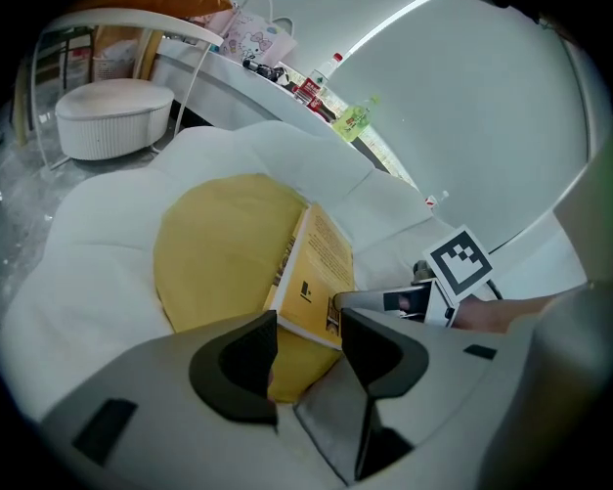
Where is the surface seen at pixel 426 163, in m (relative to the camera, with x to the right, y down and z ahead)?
(0.606, -0.406, 0.562)

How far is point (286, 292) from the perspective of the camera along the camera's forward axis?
153 mm

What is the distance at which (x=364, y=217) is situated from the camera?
15.09 inches

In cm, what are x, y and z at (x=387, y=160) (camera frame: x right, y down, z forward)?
(41.3, -42.8, 63.4)

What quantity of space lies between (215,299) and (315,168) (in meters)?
0.35

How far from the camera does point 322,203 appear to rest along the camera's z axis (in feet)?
1.21

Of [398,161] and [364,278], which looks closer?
[364,278]

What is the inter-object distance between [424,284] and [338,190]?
12.62 inches

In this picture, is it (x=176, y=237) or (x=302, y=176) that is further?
(x=302, y=176)

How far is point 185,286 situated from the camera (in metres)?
0.12

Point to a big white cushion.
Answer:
(100, 248)

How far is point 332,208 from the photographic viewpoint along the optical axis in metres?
0.38

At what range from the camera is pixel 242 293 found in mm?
161

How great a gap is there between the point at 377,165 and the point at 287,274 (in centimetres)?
81.8

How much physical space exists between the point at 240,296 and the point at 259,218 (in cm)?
12.4

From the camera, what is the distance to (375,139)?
0.56 m

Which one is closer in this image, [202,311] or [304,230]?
[202,311]

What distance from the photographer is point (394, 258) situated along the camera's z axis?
0.33 metres
